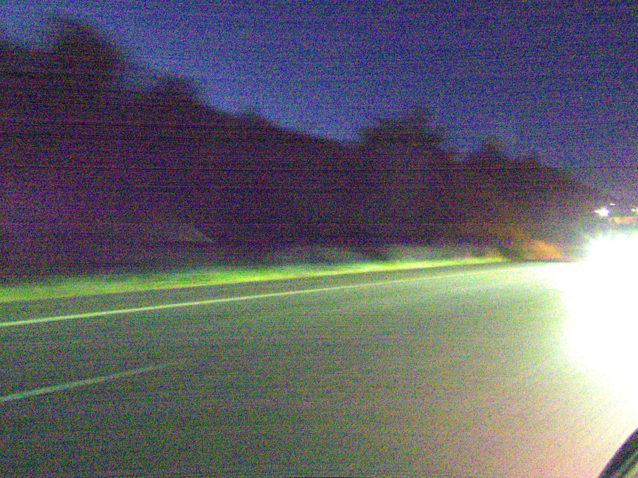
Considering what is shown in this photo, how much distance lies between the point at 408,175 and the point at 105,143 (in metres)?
19.2

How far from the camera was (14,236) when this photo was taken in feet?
42.4

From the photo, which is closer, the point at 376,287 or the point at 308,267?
the point at 376,287

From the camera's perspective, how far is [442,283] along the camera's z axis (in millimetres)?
12308

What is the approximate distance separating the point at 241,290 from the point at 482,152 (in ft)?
124

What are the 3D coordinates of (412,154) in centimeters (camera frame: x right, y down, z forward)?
(708, -615, 2970)

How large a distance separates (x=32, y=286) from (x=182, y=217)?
6.90 m

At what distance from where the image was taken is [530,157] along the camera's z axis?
147 feet

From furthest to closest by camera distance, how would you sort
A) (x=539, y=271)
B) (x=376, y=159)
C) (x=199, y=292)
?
(x=376, y=159)
(x=539, y=271)
(x=199, y=292)

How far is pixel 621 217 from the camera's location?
82.4ft

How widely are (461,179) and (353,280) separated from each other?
870 inches

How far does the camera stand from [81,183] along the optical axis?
53.4 ft

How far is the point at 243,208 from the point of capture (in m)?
20.2

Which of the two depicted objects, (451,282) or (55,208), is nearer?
(451,282)

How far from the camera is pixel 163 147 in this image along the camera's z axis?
18401mm

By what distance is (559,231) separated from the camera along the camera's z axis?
134ft

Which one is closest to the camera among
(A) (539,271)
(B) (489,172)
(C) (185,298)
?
(C) (185,298)

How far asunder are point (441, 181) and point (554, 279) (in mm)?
18715

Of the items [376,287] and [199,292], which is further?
[376,287]

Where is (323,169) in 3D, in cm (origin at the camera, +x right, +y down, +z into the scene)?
(31, -422, 2506)

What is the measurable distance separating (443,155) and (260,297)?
26.2 m

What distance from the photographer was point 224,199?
18.3 meters

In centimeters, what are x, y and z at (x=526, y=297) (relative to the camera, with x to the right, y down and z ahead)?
(501, 137, 943)
